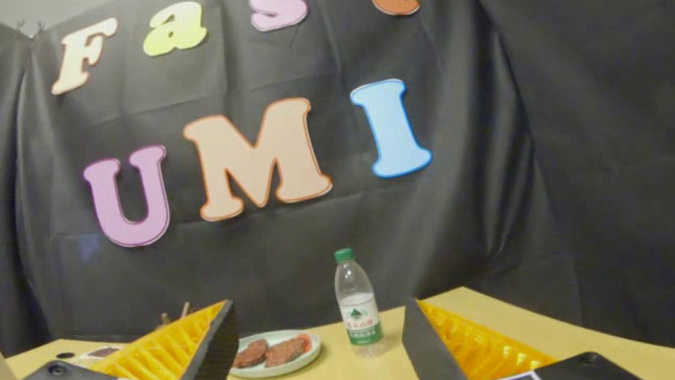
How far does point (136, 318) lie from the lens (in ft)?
2.769

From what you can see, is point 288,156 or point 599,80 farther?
point 288,156

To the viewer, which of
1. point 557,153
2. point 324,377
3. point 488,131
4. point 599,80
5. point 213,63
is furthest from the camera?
point 213,63

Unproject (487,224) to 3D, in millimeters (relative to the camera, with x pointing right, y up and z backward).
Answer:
(397, -107, -851)

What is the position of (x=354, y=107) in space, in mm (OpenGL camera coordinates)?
(51, 276, -985)

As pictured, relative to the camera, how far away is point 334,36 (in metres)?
1.009

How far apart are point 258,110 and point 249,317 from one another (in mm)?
679

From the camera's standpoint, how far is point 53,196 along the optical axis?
2.853 ft

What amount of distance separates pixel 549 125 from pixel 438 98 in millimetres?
341

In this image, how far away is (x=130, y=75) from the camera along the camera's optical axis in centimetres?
97.5

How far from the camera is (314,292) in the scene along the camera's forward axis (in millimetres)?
893

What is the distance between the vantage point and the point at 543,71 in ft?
2.500

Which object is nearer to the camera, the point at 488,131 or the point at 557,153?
the point at 557,153

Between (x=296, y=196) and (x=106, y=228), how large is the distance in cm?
61.1

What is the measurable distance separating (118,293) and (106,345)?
200 millimetres

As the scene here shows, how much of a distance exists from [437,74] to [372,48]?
0.228 m

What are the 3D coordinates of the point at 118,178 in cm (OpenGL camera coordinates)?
(-68.1, 3.0, -91.9)

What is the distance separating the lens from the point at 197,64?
38.84 inches

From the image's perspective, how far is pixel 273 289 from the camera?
89.1 centimetres

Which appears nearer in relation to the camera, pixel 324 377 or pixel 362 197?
pixel 324 377

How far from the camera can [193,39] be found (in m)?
1.003

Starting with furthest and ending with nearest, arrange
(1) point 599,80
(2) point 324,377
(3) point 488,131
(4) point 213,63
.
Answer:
(4) point 213,63, (3) point 488,131, (1) point 599,80, (2) point 324,377

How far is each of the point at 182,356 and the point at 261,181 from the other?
2.804ft
